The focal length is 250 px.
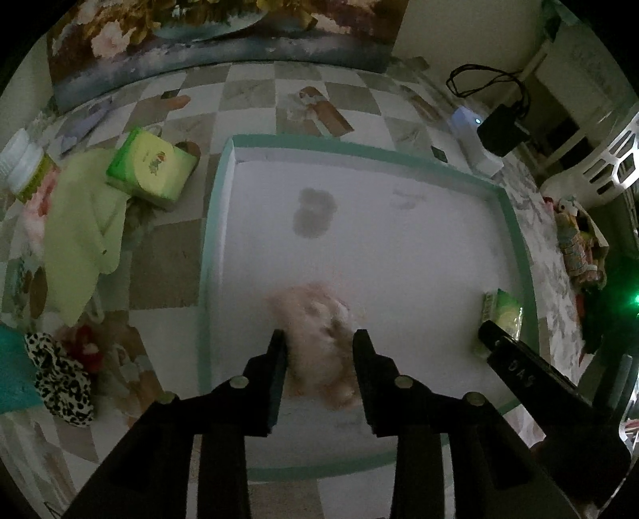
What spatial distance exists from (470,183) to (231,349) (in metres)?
0.275

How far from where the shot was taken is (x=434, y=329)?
0.179m

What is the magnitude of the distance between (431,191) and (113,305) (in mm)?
302

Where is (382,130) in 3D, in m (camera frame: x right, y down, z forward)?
(0.072, -0.161, 0.236)

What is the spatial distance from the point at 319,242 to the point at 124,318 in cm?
16.1

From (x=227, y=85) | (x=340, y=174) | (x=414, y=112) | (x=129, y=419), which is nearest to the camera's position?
(x=129, y=419)

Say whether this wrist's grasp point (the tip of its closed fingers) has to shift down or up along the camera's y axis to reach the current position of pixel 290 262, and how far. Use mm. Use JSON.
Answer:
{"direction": "up", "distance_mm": 43}

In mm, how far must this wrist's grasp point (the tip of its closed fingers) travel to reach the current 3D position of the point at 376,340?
56

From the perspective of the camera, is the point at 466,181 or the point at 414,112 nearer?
the point at 466,181

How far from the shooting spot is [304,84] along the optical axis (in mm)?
240

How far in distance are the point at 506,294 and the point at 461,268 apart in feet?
0.173

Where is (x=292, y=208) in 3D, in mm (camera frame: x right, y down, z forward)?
(-20, -50, 183)

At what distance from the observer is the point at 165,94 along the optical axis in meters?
0.204

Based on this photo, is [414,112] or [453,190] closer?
[453,190]

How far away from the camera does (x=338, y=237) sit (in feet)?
0.601

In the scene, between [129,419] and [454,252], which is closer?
[129,419]

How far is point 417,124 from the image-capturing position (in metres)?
0.256

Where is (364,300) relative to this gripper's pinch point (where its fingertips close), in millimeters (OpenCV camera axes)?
(33, -16, 43)

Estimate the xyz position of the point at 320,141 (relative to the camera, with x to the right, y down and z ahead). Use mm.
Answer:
(1, -106, 176)

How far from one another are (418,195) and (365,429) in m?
0.207

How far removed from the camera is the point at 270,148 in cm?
17.6

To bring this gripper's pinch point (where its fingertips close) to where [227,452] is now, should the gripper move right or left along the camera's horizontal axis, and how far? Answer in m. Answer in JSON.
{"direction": "left", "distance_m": 0.024}

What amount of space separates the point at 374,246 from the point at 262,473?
0.594 ft

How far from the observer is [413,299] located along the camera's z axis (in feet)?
0.597

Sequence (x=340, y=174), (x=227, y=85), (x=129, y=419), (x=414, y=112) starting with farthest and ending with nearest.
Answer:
1. (x=414, y=112)
2. (x=227, y=85)
3. (x=340, y=174)
4. (x=129, y=419)

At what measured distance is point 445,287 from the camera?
19.2 cm

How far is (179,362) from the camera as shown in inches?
5.57
